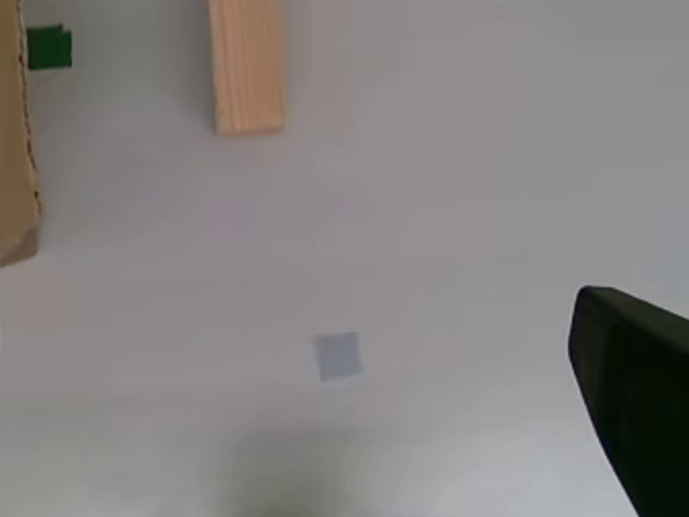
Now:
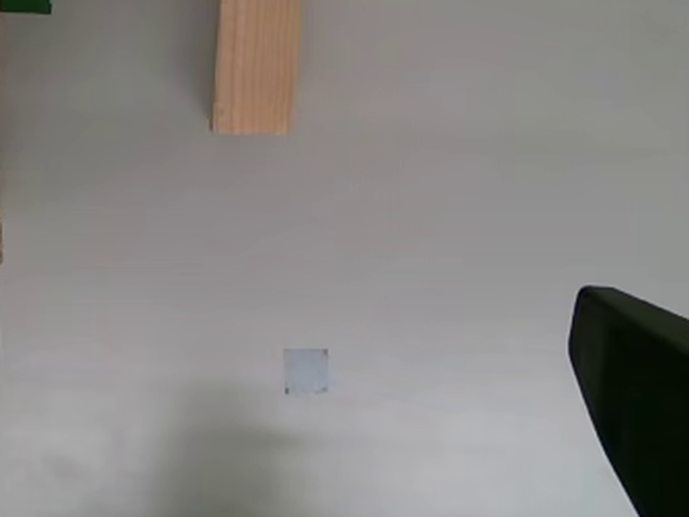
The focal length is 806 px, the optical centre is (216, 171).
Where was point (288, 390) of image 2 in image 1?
[323, 378]
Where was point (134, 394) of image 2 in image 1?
[183, 402]
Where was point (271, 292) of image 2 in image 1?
[297, 288]
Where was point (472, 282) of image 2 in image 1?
[481, 256]
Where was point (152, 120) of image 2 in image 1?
[170, 145]
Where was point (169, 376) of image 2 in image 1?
[213, 380]
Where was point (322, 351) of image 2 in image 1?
[352, 339]
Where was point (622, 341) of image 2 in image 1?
on the gripper
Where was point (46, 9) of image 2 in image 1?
[68, 62]
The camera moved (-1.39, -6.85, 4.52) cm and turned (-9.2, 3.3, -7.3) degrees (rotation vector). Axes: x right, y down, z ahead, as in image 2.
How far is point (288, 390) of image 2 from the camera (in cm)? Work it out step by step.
Same point in image 1: (323, 378)
Lens distortion: small
Corrected for the turn = (323, 378) rotated by (9.2, -3.3, 7.3) degrees = (256, 253)
Parallax in y = 253 - 390 = -137 px
Pixels from centre = 253 - 171 = 82 px
Depth = (focal length × move down - pixels from centre × move ahead) / parallax = (806 × (-6.85) - 82 × 4.52) / (-137) = (-5521.1 - 370.64) / (-137) = -5891.74 / (-137) = 43.0 cm
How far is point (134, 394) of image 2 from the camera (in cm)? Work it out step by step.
Same point in image 1: (183, 402)
Lens distortion: small
Corrected for the turn = (183, 402) rotated by (9.2, -3.3, 7.3) degrees = (118, 259)
Parallax in y = 259 - 394 = -135 px
Pixels from centre = 259 - 171 = 88 px
Depth = (focal length × move down - pixels from centre × move ahead) / parallax = (806 × (-6.85) - 88 × 4.52) / (-135) = (-5521.1 - 397.76) / (-135) = -5918.86 / (-135) = 43.8 cm
